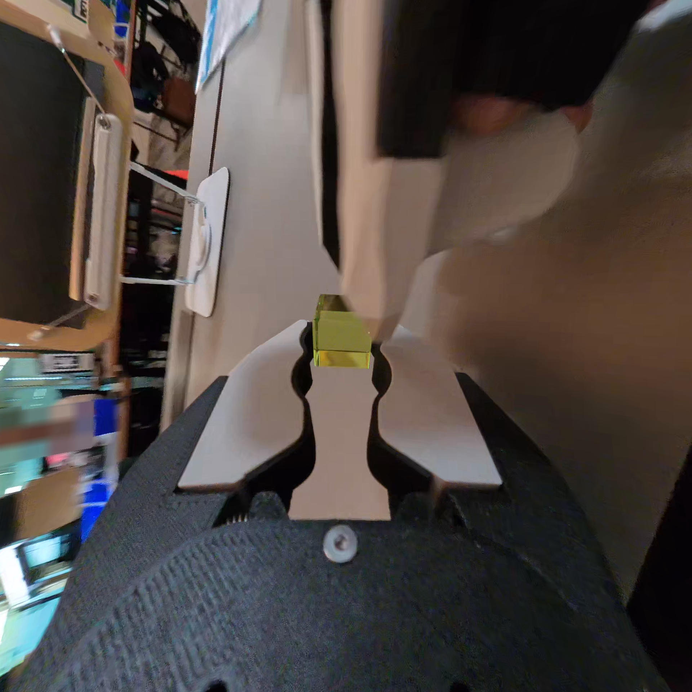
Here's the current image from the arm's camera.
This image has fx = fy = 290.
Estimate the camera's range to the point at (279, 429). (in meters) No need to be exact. 0.08
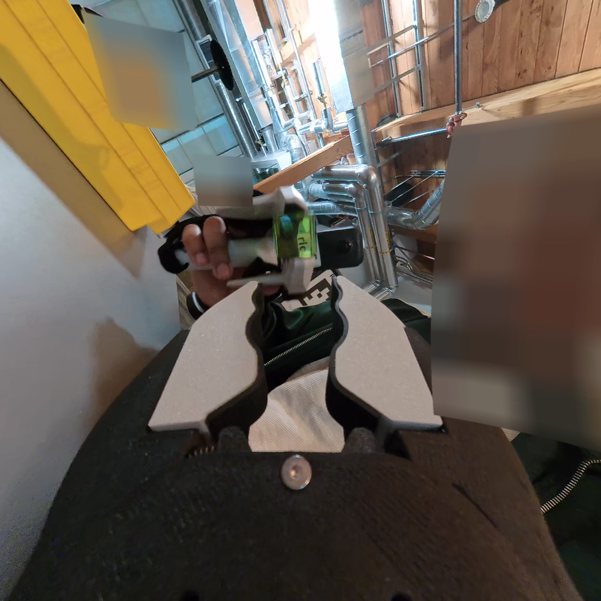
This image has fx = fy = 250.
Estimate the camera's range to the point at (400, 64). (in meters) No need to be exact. 2.65
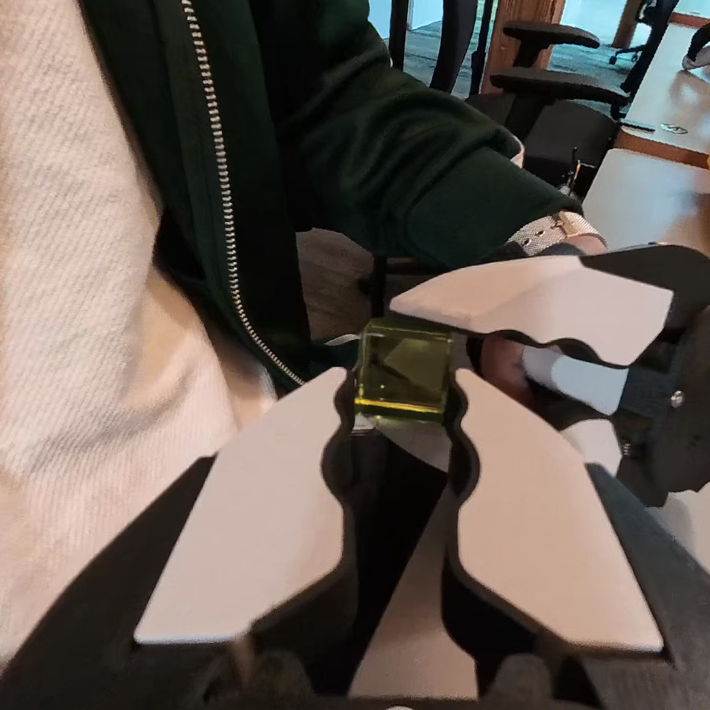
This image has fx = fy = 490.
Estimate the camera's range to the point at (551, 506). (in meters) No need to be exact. 0.08
